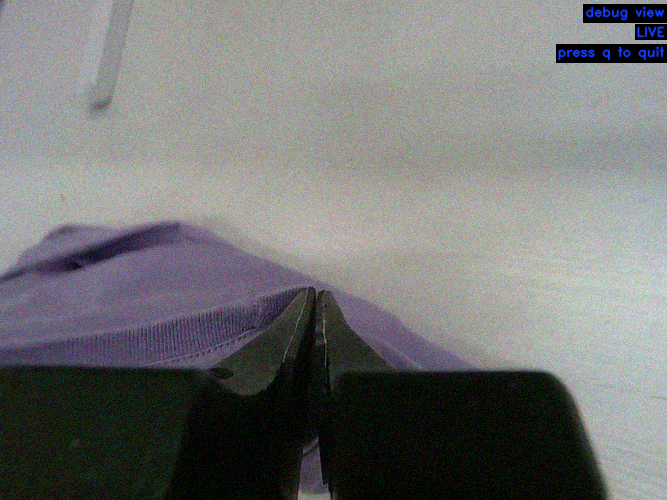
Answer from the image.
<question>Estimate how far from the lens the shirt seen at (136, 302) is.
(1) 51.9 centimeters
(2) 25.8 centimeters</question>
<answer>(2) 25.8 centimeters</answer>
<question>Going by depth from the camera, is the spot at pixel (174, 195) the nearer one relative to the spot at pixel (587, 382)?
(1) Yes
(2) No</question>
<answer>(2) No</answer>
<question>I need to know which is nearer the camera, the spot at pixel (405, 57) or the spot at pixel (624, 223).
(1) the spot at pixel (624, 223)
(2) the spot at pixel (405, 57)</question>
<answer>(1) the spot at pixel (624, 223)</answer>
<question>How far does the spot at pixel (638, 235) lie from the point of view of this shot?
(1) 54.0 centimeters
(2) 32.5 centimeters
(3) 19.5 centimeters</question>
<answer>(3) 19.5 centimeters</answer>
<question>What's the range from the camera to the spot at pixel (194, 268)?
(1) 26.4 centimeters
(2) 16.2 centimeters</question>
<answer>(1) 26.4 centimeters</answer>
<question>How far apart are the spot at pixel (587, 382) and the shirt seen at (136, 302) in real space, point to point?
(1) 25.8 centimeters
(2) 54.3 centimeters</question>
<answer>(1) 25.8 centimeters</answer>
